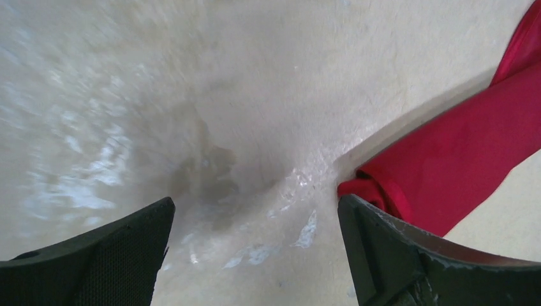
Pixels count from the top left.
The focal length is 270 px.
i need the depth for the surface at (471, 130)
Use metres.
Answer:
Approximately 0.190m.
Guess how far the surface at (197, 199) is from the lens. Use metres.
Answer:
0.172m or so.
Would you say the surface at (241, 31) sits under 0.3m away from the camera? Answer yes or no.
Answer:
yes
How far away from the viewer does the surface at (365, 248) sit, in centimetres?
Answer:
Somewhere near 11.8cm.
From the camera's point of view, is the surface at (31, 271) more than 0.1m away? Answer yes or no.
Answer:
no
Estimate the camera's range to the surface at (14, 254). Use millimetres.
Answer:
It's roughly 150mm from the lens.
